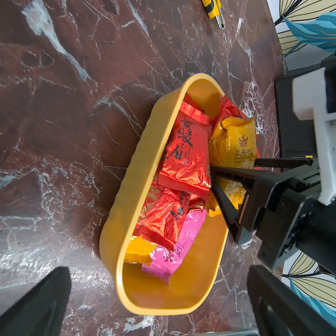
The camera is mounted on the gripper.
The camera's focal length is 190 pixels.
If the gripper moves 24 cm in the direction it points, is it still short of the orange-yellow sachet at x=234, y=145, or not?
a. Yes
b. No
b. No
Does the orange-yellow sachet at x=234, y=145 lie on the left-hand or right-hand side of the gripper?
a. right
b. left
a. right
